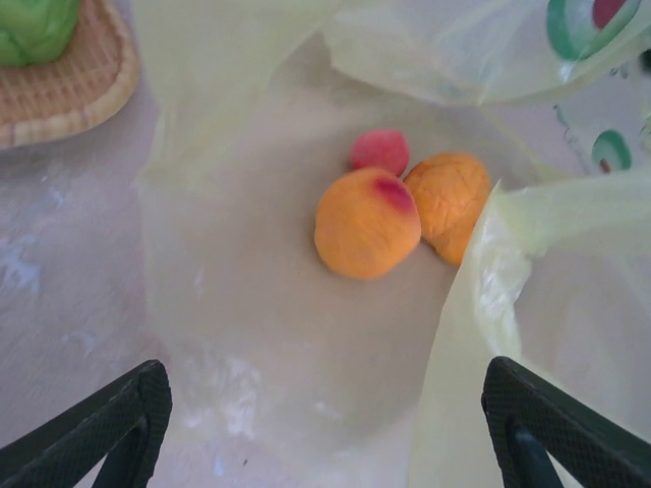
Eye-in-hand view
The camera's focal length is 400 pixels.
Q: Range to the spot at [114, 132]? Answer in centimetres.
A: 23.5 cm.
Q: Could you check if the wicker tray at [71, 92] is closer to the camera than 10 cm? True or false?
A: False.
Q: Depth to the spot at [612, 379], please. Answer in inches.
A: 13.2 in.
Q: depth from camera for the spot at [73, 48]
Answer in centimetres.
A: 22.4 cm.
